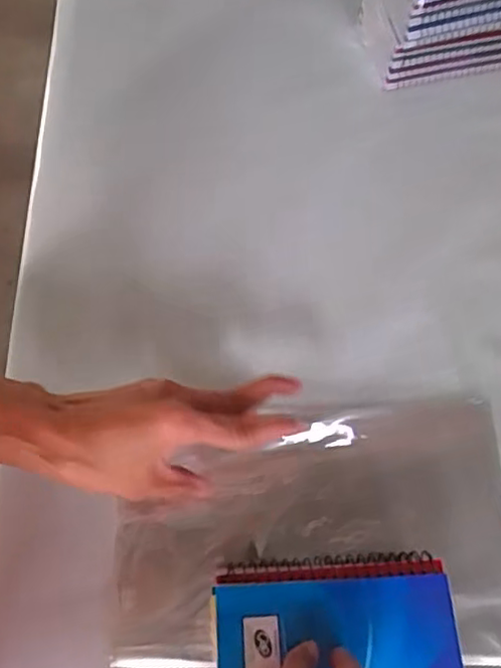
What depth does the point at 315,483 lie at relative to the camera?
444mm

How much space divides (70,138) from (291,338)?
279 mm

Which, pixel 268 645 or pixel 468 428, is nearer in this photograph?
pixel 268 645

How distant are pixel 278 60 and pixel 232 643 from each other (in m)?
0.518

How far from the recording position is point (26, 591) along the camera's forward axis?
0.415 meters

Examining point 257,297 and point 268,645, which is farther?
point 257,297

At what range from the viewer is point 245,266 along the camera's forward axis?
0.512 metres

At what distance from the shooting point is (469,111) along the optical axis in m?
0.570

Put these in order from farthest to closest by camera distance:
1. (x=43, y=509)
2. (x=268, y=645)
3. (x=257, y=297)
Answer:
(x=257, y=297)
(x=43, y=509)
(x=268, y=645)

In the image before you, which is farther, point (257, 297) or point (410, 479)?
point (257, 297)

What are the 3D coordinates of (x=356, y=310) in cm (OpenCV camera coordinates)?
(8.5, -2.0, 49.6)

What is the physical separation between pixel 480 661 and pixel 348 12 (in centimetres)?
58.0

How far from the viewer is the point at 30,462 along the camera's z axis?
0.339 metres

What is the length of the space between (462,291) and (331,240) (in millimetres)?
115

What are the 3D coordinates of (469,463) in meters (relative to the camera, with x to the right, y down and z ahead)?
(0.153, 0.089, 0.442)

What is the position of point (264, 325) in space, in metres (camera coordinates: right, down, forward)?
(0.011, -0.007, 0.484)

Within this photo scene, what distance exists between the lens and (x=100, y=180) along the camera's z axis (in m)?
0.538

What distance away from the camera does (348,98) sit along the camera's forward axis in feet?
1.939

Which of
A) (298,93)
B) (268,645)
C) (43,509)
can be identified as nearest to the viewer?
(268,645)

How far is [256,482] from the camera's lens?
44.6 cm

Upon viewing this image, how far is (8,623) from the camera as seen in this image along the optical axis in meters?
0.411

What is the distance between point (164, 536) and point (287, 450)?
10.3 cm

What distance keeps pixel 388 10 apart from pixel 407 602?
486 mm
